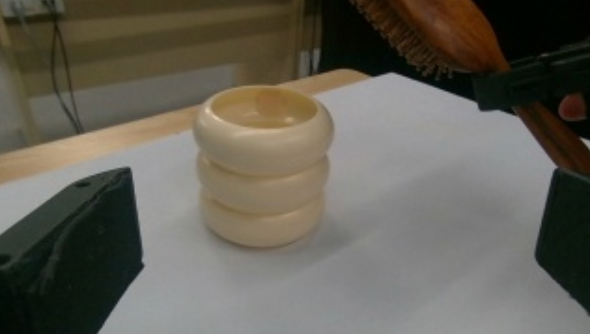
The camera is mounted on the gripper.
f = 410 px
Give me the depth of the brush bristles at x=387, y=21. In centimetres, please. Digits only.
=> 25.1
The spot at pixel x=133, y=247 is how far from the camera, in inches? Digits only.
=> 3.4
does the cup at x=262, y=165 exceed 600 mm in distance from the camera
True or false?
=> false
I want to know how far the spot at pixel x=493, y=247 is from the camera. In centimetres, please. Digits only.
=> 32.9
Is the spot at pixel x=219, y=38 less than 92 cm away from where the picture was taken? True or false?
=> false
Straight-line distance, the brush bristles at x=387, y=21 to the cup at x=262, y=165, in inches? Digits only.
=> 4.7
